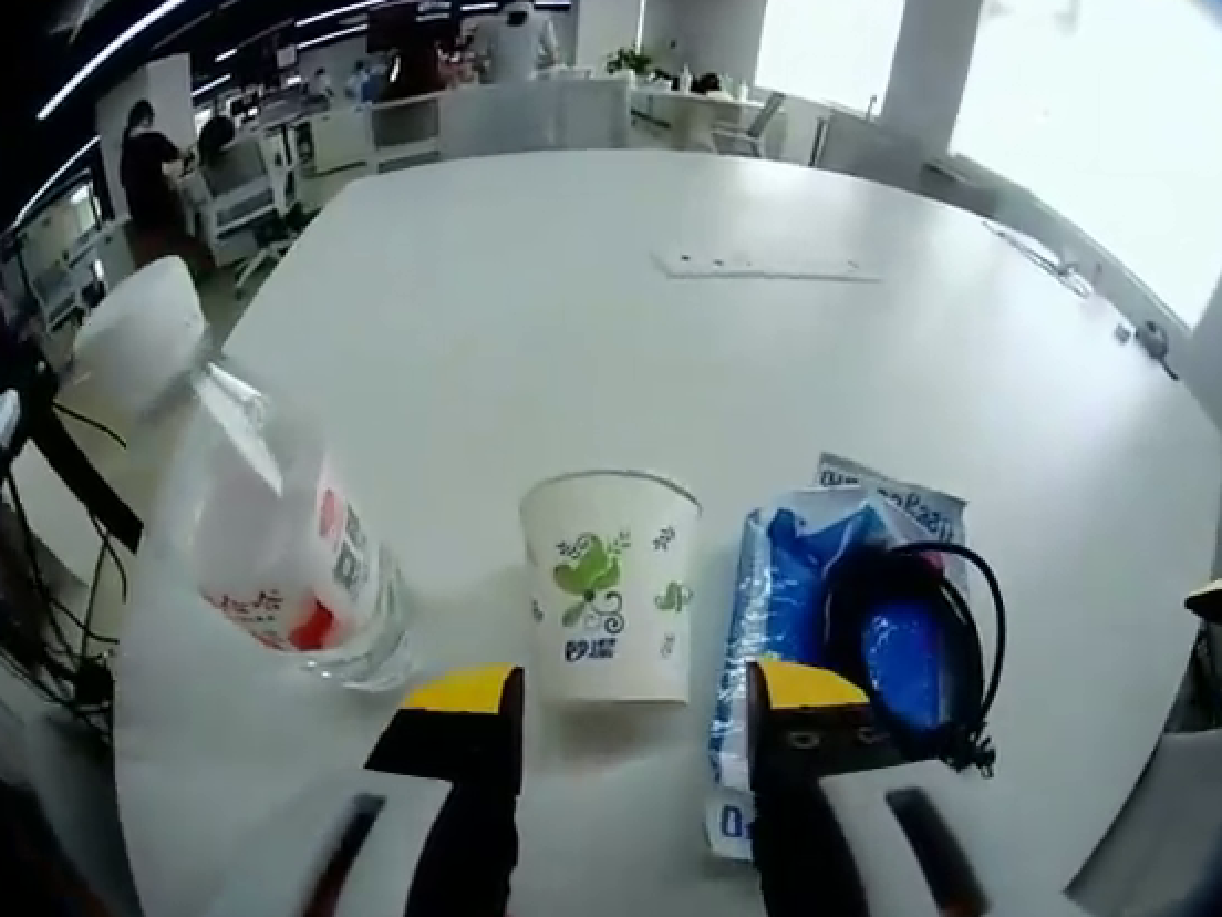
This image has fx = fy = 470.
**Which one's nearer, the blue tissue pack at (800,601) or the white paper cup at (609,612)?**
The white paper cup

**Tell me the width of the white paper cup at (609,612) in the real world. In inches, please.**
2.3in

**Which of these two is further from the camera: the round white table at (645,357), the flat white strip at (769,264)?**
The flat white strip

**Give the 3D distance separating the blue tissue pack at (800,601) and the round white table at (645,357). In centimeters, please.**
20.5cm

